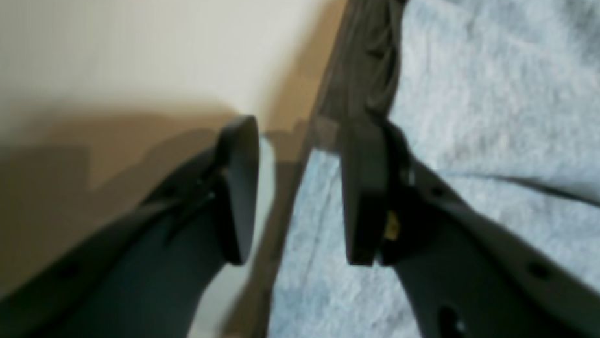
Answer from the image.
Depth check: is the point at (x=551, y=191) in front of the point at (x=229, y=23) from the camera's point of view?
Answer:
Nope.
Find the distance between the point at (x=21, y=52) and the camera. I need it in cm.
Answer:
The point at (x=21, y=52) is at a depth of 12.7 cm.
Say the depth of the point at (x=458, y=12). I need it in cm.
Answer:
Seen from the camera, the point at (x=458, y=12) lies at a depth of 14.4 cm.
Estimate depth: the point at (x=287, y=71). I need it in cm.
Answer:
From the viewpoint of this photo, the point at (x=287, y=71) is 14.7 cm away.
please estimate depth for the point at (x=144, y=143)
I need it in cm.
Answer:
The scene depth at the point at (x=144, y=143) is 14.4 cm.
